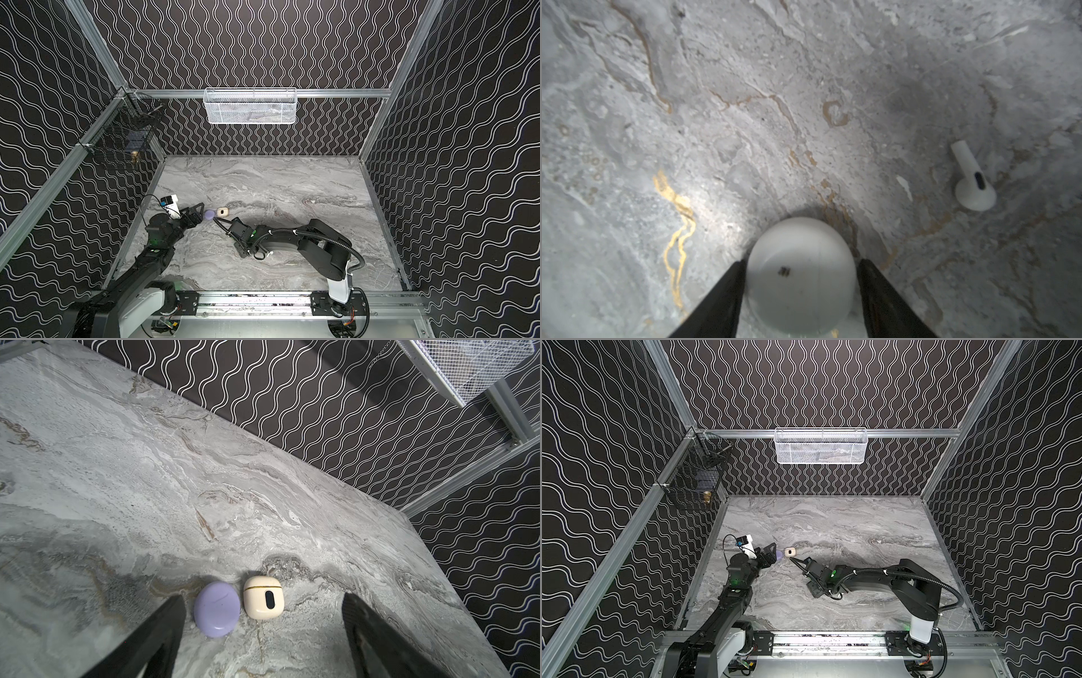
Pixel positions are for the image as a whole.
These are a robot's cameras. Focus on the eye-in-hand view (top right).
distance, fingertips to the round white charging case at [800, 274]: 1.6 centimeters
